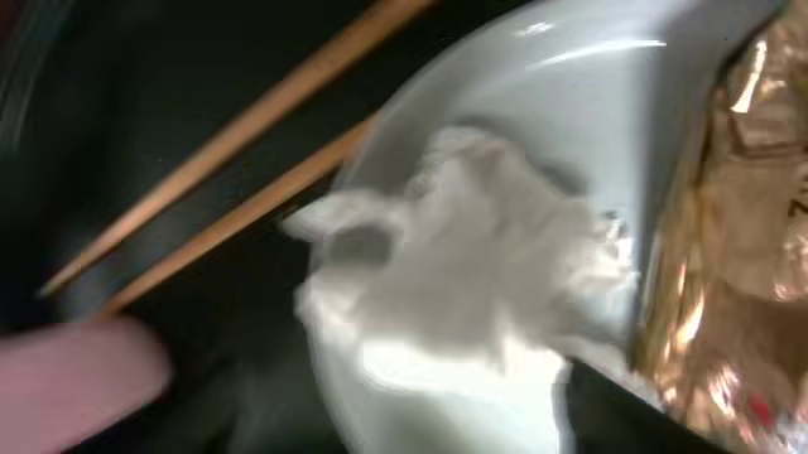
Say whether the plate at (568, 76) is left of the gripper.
No.
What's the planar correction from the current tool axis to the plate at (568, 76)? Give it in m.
Right 0.047 metres and up 0.062 metres.
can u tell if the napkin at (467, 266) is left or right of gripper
Right.
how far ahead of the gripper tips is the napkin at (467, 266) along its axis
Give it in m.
0.048 metres.
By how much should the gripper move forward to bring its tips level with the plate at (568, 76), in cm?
5.0 centimetres.
